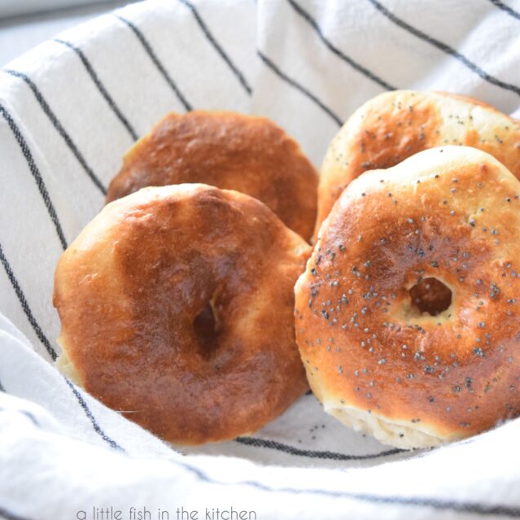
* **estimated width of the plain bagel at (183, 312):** 9.4 centimetres
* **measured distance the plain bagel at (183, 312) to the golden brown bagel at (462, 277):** 9.8 centimetres
